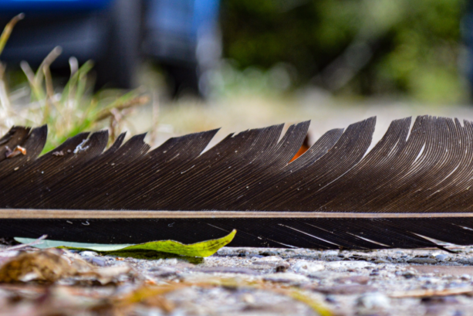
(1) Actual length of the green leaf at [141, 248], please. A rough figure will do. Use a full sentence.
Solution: The real-world length of the green leaf at [141, 248] comes to approximately 5 cm.
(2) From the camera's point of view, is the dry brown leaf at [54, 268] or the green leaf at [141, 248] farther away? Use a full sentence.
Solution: For the green leaf at [141, 248] versus the dry brown leaf at [54, 268], the deeper object is the green leaf.
